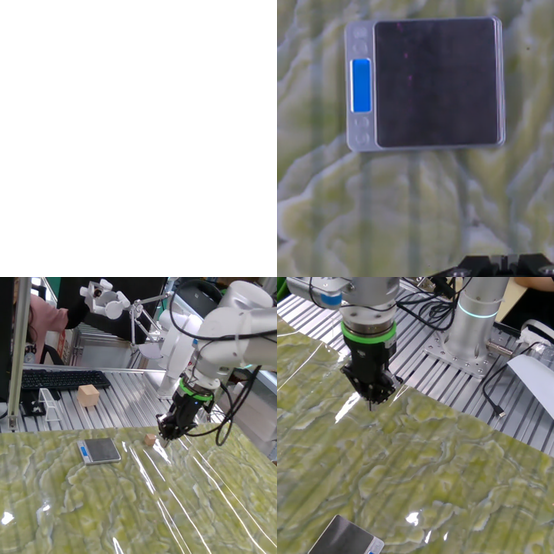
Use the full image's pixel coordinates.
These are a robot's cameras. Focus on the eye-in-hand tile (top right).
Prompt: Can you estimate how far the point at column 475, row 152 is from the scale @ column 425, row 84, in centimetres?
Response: 6.9 centimetres

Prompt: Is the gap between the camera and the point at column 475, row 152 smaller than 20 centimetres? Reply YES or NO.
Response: NO

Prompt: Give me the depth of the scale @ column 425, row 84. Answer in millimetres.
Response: 423 millimetres

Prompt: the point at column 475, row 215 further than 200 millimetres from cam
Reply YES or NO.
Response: YES

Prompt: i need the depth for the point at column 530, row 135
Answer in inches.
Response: 16.5 inches

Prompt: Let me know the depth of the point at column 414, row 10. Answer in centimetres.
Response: 44.3 centimetres

